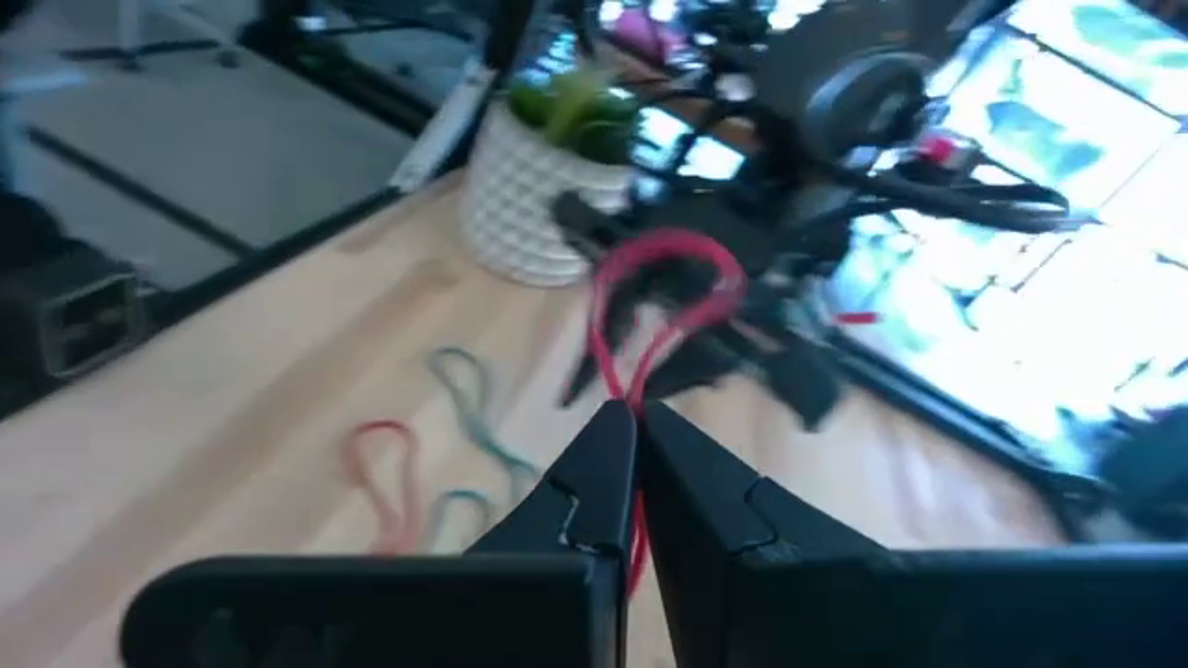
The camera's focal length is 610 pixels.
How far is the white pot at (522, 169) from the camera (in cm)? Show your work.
Actual size ≈ 11.8 cm
Opposite edges: (494, 271), (559, 148)
Size in pixels = √((559 − 494)² + (271 − 148)²) = 139 px
Distance = focal length × actual size / size in pixels = 610 × 11.8 / 139 = 51.8 cm
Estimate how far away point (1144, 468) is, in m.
2.741
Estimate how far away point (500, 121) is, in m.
0.475
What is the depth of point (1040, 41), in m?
3.538
